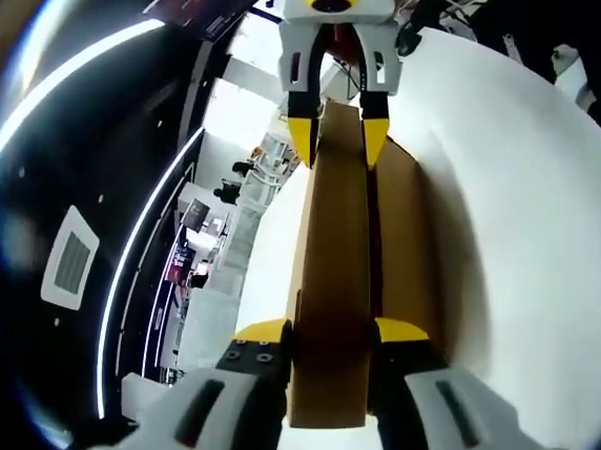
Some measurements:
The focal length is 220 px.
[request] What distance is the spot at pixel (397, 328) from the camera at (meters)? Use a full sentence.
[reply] The camera sees the spot at pixel (397, 328) at a depth of 0.093 meters.
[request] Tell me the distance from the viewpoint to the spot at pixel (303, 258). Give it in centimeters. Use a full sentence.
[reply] The estimated depth of the spot at pixel (303, 258) from the camera is 13.9 centimeters.
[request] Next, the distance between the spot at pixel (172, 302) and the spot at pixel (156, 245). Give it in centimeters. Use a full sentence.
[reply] The vector from the spot at pixel (172, 302) to the spot at pixel (156, 245) has a length of 154.0 centimeters.
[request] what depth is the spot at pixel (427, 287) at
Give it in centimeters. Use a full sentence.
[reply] The depth of the spot at pixel (427, 287) is 17.2 centimeters.
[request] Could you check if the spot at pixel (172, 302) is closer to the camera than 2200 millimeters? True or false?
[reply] False.
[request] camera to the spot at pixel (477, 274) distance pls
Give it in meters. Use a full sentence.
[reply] The distance between the lens and the spot at pixel (477, 274) is 0.146 meters.
